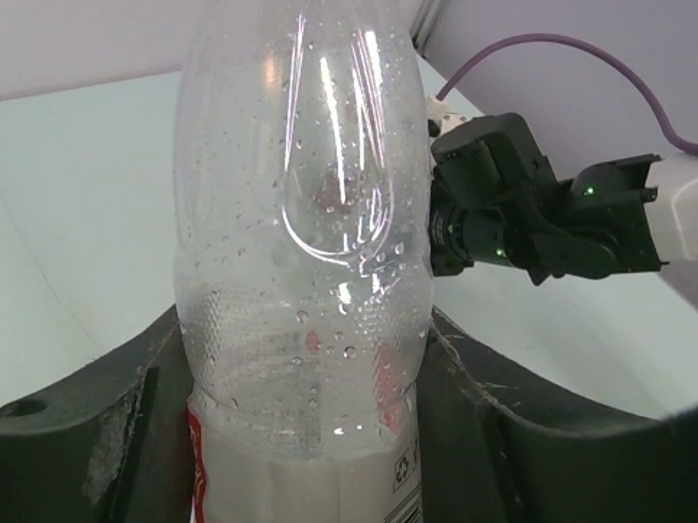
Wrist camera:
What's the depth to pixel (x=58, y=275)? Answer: Roughly 50.4 cm.
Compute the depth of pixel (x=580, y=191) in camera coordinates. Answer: Roughly 41.6 cm.
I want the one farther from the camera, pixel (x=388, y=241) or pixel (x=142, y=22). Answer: Pixel (x=142, y=22).
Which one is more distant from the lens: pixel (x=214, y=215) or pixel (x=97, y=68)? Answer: Pixel (x=97, y=68).
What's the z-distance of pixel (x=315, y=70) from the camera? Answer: Roughly 10.7 cm.
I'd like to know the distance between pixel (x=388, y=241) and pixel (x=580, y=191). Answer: Roughly 34.4 cm.
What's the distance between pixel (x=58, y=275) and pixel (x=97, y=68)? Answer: Roughly 29.9 cm.
